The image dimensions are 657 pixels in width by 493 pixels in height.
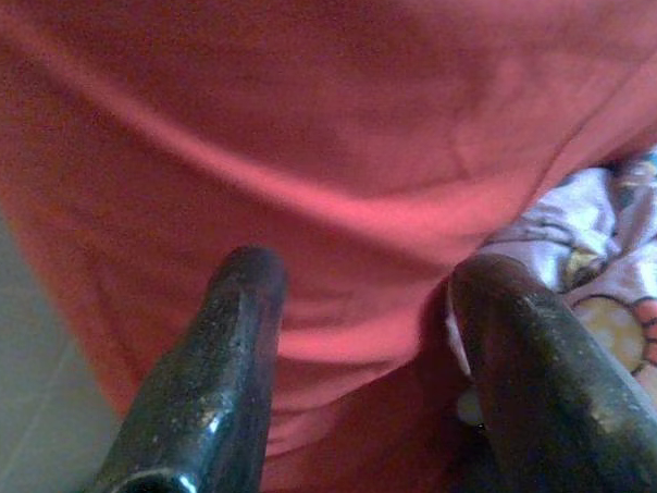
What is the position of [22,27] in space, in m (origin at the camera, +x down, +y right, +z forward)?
(-0.043, -0.060, 0.087)

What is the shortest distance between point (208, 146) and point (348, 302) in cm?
13.2

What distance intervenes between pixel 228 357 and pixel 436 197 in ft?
0.469

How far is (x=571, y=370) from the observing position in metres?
0.060

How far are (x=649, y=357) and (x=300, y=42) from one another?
14.25 inches

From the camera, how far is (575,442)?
0.056 meters

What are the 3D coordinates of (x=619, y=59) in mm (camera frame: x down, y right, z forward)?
(-80, 124, 184)

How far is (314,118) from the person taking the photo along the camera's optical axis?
12.1 cm

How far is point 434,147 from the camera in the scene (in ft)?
0.516

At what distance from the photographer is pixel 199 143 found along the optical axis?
0.113 m

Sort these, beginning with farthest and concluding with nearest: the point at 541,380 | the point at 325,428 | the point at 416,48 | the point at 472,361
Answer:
the point at 325,428 > the point at 416,48 > the point at 472,361 > the point at 541,380

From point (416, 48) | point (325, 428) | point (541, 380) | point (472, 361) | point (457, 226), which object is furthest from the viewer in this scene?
point (325, 428)

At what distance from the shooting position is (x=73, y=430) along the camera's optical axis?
1.441 ft

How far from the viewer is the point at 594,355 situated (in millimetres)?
61

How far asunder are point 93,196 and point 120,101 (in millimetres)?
37

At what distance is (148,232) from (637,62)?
22.7 centimetres

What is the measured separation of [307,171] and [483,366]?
0.249 ft

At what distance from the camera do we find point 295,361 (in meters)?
0.246

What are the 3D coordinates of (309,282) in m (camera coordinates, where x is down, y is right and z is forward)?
(0.015, -0.008, 0.185)

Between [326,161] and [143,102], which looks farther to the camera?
[326,161]

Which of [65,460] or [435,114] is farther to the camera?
[65,460]

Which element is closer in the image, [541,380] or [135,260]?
[541,380]

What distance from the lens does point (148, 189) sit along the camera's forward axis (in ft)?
0.406
